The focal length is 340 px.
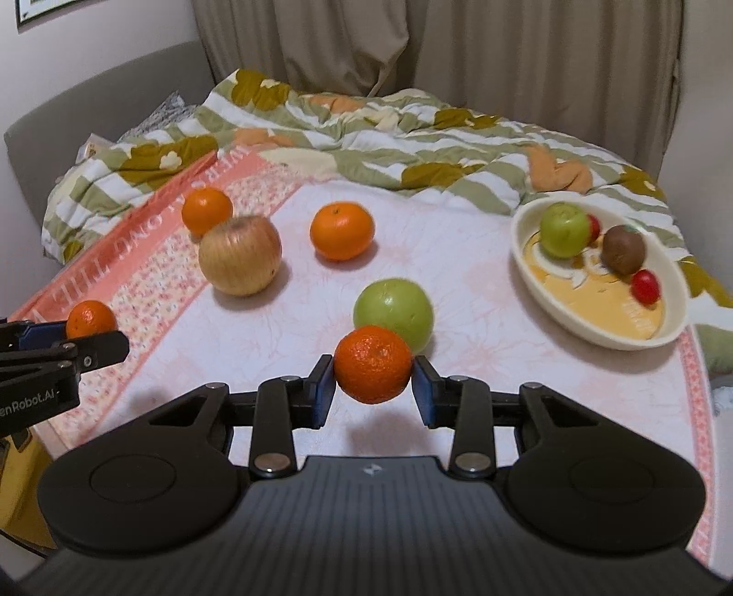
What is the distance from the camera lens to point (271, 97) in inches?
39.31

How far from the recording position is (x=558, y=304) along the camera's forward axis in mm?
223

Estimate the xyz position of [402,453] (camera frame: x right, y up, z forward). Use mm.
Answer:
(19, -104, 189)

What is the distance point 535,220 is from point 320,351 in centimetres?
24.8

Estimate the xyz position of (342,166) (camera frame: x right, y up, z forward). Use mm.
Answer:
(-69, 279, 795)

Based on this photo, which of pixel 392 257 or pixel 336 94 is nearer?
pixel 392 257

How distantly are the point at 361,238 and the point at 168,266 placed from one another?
0.211 meters

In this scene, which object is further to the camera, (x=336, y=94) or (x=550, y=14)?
(x=336, y=94)

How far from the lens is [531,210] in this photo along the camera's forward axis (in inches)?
12.39

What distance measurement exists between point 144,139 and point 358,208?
3.392 feet

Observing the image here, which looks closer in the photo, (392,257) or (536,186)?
(392,257)

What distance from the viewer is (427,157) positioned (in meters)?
0.871

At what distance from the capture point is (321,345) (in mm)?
250

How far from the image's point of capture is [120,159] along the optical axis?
787 mm

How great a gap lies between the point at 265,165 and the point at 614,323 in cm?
50.8

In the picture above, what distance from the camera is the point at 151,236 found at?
36.2 cm

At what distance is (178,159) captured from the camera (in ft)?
2.938

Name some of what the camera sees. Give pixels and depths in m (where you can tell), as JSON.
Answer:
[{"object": "green apple", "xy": [563, 229], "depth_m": 0.274}, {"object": "kiwi", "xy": [623, 250], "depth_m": 0.265}, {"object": "white oval bowl", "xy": [669, 330]}, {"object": "striped green quilt", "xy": [366, 133], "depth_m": 0.917}, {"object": "large yellowish apple", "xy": [240, 256], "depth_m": 0.250}]
